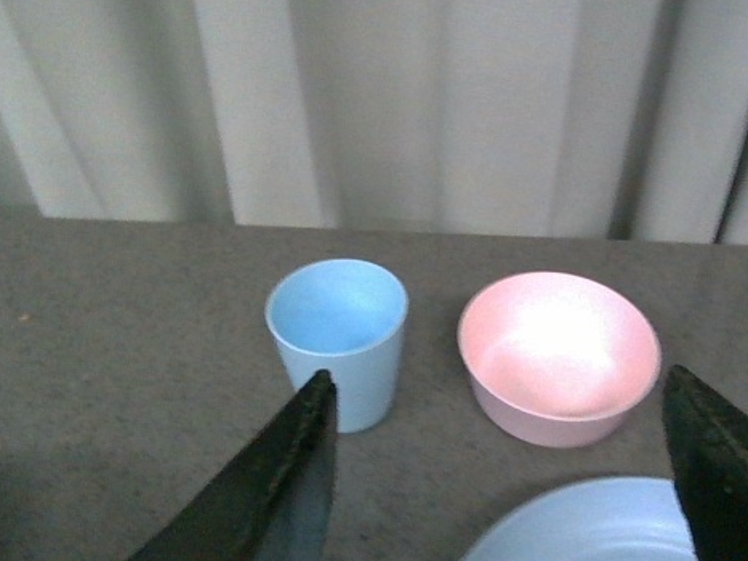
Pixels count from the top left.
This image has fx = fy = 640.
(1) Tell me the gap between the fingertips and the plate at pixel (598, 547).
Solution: roughly 25.4 centimeters
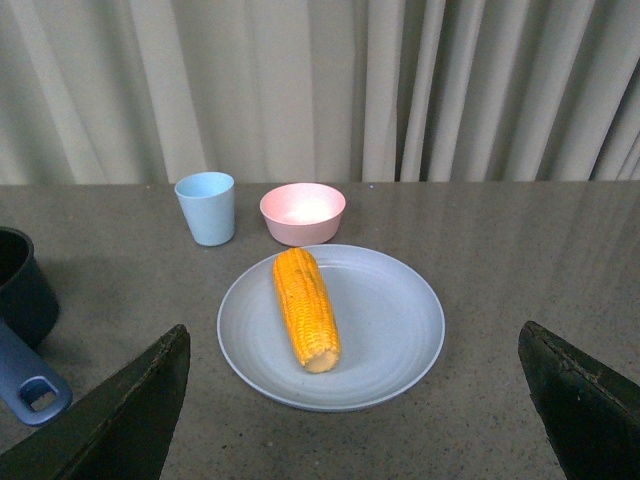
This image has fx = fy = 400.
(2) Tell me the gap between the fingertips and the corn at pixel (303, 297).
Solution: roughly 28.3 centimeters
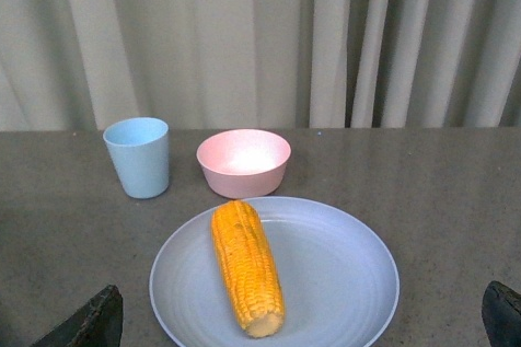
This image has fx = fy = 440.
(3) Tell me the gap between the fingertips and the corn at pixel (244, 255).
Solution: roughly 28.1 centimeters
